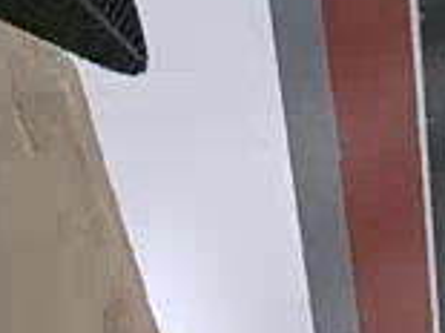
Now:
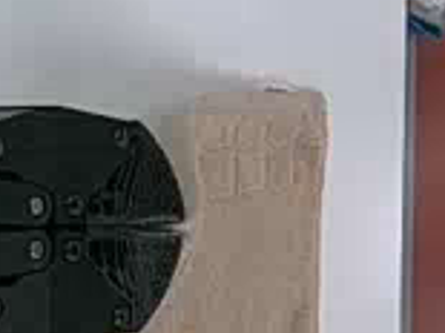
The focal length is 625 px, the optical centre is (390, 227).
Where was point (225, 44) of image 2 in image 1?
out of view
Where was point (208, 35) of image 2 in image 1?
out of view
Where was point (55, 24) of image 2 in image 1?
out of view
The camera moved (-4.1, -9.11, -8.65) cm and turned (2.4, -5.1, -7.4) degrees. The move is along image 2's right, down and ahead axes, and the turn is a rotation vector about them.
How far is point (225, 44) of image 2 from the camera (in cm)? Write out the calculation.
In image 1: out of view, so can't triangulate
Depth by eye ≈ 39.6 cm
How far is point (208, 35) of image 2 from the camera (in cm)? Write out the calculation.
In image 1: out of view, so can't triangulate
Depth by eye ≈ 38.3 cm
